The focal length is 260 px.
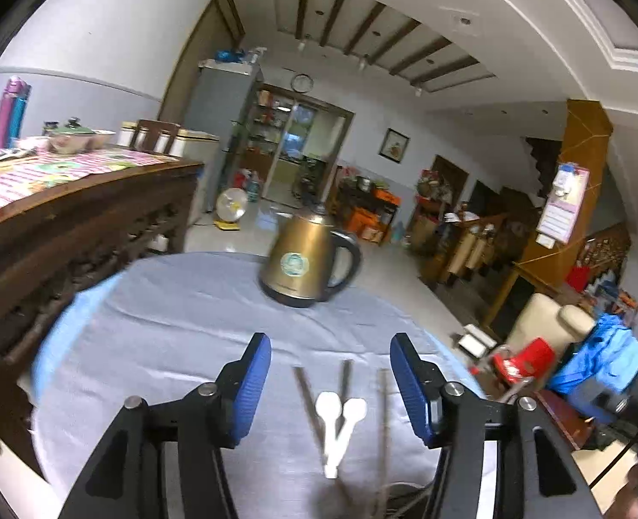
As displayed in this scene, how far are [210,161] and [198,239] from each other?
78.3 cm

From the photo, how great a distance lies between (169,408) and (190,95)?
3.226 meters

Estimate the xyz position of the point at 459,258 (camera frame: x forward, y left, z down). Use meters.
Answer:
(3.089, -1.837, -0.023)

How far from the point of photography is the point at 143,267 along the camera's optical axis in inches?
19.40

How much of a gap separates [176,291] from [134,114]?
1967 mm

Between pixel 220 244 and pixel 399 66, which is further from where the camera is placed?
pixel 399 66

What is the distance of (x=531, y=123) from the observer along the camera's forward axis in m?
2.609

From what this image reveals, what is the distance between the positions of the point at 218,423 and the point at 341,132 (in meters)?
4.926

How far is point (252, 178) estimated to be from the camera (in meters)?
4.174

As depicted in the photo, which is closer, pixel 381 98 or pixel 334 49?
pixel 334 49

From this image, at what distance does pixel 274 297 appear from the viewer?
1.937 ft

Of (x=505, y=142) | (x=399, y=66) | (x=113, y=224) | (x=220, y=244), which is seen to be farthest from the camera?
(x=505, y=142)

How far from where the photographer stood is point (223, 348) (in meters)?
0.393

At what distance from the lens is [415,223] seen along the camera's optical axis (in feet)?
16.682

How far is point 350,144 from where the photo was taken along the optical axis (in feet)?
14.631

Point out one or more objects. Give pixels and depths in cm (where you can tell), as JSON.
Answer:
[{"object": "dark wooden sideboard", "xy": [84, 216]}, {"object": "gold electric kettle", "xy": [307, 264], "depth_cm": 56.8}, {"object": "blurred stick", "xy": [384, 409], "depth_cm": 37.9}, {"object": "red stool", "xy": [521, 358], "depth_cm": 133.2}, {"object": "grey cloth", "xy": [178, 320], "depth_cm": 40.7}]

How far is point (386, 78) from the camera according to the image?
3.529m

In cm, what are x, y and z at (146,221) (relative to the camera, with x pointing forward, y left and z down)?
(57.5, 45.1, -10.4)
